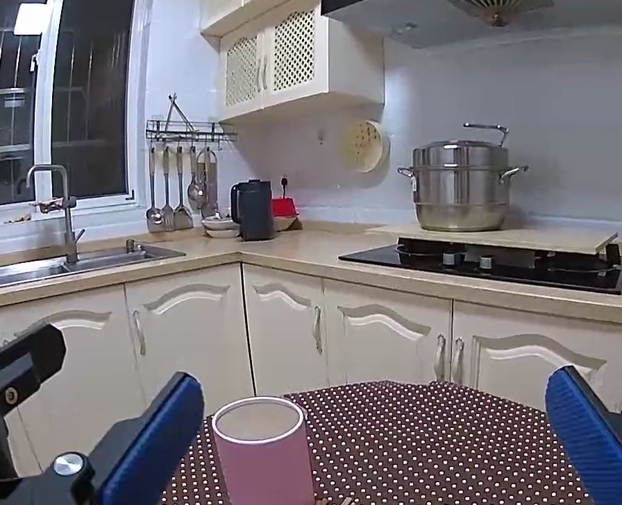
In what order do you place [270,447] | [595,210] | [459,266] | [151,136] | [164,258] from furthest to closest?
[151,136]
[164,258]
[595,210]
[459,266]
[270,447]

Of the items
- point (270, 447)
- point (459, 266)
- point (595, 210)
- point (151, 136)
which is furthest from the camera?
point (151, 136)

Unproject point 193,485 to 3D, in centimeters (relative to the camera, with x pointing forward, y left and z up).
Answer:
(40.0, 13.4, -24.7)

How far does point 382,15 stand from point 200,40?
106.2cm

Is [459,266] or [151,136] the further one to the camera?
[151,136]

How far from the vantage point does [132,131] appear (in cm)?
175.9

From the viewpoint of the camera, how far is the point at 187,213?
1913 mm

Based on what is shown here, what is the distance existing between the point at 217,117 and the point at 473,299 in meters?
1.57

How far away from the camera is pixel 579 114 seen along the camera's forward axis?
1091 millimetres

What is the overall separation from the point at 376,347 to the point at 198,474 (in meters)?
0.71

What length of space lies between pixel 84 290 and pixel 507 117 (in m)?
1.43

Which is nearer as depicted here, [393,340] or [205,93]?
[393,340]

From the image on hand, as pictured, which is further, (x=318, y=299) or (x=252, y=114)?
(x=252, y=114)

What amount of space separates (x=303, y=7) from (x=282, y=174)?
0.88 metres

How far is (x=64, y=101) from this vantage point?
1.56m

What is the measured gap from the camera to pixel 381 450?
1.482 ft

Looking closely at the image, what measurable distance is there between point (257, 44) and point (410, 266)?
1.25 meters

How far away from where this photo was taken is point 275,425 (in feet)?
1.25

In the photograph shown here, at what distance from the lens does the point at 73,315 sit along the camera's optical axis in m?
1.08

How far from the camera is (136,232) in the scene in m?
1.78

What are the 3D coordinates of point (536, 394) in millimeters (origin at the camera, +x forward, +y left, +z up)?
(762, -455, -297)

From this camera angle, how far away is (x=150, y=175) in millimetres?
1798

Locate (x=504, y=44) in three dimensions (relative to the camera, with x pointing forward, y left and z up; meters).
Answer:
(1.235, -0.637, 0.722)
